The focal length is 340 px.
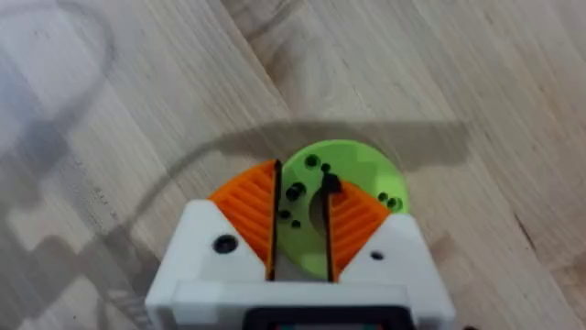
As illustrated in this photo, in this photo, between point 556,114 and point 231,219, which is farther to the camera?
point 556,114

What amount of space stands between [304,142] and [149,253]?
12.9 centimetres

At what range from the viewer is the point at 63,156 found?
0.224 m

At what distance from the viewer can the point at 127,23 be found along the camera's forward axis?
0.220m

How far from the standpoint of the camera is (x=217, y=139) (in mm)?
224

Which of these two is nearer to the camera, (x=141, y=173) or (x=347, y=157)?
(x=347, y=157)

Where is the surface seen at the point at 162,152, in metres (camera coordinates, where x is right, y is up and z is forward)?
(-0.090, 0.005, 0.224)

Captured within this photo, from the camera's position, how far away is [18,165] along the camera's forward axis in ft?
0.734

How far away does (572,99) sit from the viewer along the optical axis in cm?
22.4

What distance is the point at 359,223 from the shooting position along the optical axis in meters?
0.163

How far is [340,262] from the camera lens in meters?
0.136

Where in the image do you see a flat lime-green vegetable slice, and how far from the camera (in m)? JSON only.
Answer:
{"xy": [352, 170], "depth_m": 0.197}

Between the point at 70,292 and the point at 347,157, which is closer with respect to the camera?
the point at 347,157

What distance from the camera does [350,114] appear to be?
0.733 ft

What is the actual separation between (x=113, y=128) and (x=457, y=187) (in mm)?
234

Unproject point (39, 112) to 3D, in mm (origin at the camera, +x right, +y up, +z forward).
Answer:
(-171, 32, 222)

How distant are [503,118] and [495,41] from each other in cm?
5.1

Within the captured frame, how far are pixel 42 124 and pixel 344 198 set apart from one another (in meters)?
0.205
